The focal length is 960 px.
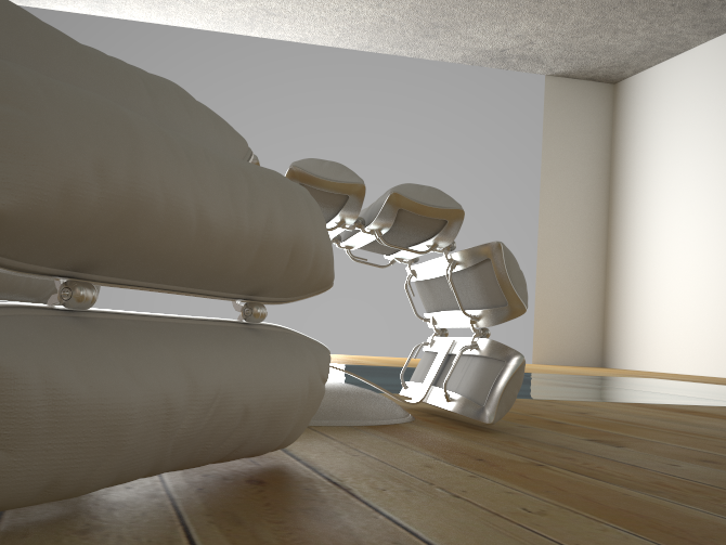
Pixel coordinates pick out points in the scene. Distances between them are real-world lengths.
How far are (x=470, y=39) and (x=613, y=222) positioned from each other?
207 centimetres

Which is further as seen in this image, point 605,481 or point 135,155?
point 605,481

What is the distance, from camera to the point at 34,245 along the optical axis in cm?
60

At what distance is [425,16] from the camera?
22.7 ft

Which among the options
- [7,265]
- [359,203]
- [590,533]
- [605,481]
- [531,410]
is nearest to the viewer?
[7,265]

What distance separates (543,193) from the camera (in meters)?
8.16

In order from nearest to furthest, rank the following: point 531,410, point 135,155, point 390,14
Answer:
1. point 135,155
2. point 531,410
3. point 390,14

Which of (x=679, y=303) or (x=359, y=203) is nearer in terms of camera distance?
(x=359, y=203)

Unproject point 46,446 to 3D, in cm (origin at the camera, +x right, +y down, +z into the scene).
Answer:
(-19, 11, 58)

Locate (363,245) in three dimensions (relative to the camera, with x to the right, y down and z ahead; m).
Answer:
(0.00, -0.05, 1.81)

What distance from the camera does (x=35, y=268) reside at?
2.07 feet

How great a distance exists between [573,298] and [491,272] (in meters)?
6.86

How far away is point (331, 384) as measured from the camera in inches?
64.6

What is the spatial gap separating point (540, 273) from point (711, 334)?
1.67 m

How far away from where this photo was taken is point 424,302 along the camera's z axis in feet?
6.43

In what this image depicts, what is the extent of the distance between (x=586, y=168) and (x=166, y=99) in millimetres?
7680

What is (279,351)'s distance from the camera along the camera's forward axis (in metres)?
0.92

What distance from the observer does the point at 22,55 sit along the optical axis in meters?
0.73

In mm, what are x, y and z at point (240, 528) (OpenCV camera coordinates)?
(-86, 178, 662)

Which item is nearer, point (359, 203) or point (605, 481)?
point (605, 481)

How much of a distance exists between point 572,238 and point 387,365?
3.59 meters

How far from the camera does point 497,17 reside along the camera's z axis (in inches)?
270

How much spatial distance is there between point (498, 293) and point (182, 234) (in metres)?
0.87
